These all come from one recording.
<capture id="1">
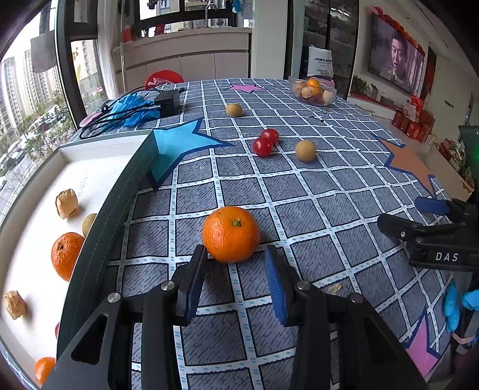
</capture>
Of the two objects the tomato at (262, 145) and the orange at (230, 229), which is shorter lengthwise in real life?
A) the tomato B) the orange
A)
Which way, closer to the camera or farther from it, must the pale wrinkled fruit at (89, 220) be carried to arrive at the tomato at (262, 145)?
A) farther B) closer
A)
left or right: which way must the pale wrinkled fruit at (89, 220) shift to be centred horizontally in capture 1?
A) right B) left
A)
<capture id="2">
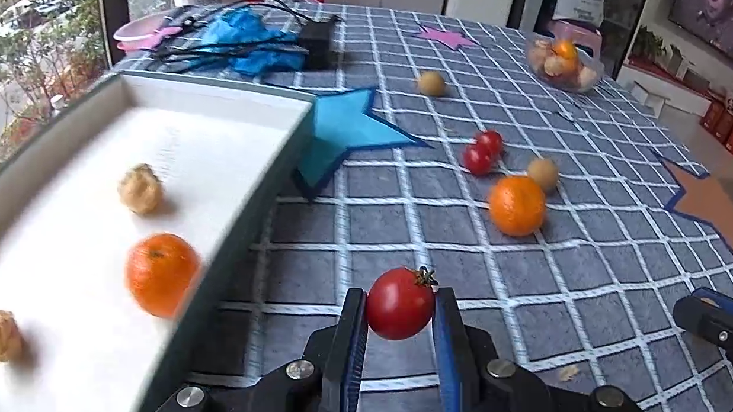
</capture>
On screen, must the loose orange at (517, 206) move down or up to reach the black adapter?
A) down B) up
B)
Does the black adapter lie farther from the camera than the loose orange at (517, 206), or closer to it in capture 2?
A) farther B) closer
A)
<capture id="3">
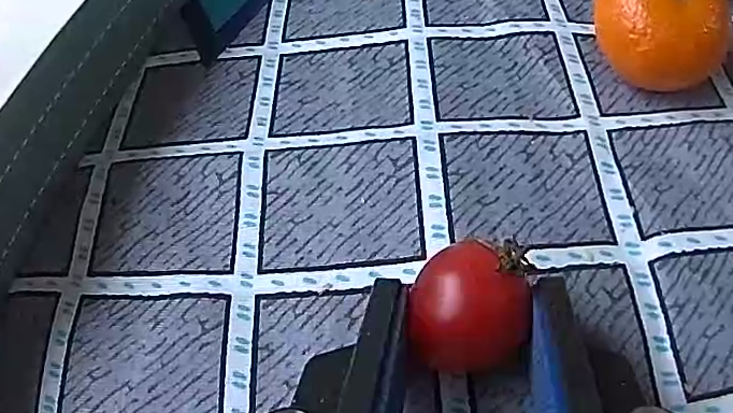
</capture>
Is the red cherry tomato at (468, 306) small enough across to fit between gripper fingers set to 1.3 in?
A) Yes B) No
A)
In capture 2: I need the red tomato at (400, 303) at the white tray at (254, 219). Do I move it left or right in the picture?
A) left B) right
A)
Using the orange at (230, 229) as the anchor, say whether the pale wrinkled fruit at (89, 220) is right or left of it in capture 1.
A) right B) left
B)
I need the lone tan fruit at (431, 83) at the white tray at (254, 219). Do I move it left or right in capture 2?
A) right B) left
B)
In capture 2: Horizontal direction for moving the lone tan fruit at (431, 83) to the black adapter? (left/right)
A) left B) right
A)
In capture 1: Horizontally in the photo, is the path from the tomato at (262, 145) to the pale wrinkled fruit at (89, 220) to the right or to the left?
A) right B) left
B)
